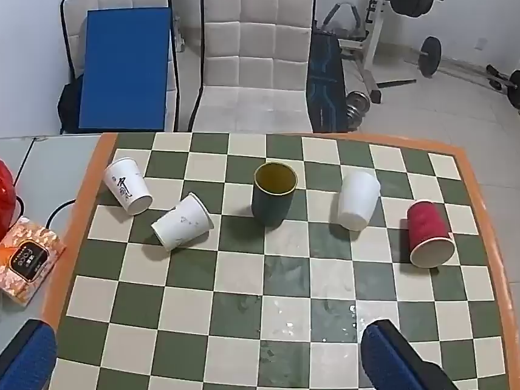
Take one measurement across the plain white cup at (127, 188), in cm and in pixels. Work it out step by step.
Real size ≈ 10.6 cm
Opposite edges: (115, 162), (140, 213)
Apparent size = √((140 − 115)² + (213 − 162)²) = 57 px
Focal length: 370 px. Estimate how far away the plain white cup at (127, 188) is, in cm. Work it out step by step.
Distance from the camera = focal length × real size / apparent size = 370 × 10.6 / 57 = 68.8 cm
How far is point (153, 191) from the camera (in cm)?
72.9
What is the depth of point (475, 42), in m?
2.085
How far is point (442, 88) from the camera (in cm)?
217.1
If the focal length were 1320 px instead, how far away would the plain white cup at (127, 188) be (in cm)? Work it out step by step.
Distance from the camera = focal length × real size / apparent size = 1320 × 10.6 / 57 = 245.5 cm
